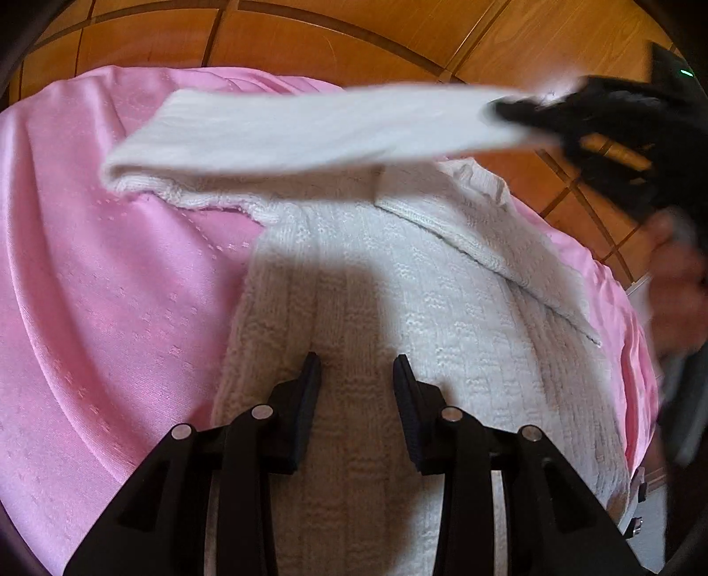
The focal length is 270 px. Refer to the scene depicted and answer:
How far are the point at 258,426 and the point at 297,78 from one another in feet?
1.413

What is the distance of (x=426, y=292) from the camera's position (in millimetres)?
169

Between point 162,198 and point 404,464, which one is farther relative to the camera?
point 162,198

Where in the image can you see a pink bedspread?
(111, 288)

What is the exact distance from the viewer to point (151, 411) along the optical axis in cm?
7.7

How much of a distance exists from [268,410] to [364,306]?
81 millimetres

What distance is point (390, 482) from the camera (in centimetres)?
9.3

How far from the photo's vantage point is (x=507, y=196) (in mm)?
330

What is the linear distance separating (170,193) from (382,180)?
0.539 ft

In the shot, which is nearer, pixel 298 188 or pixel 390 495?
pixel 390 495

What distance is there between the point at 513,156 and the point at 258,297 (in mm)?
530

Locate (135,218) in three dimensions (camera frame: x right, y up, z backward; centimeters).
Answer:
(-12.5, 4.5, -11.4)

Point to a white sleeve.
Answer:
(288, 129)

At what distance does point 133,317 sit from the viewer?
0.093 metres

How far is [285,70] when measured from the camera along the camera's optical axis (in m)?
0.302

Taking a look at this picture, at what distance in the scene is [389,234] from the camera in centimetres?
19.1

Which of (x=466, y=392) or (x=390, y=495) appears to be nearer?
(x=390, y=495)

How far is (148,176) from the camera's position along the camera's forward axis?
0.411 feet

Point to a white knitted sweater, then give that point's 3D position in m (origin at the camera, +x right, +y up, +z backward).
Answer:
(390, 310), at (0.019, -0.007, -0.150)

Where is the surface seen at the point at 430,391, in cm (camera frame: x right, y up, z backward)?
(2.7, -3.4, -9.3)
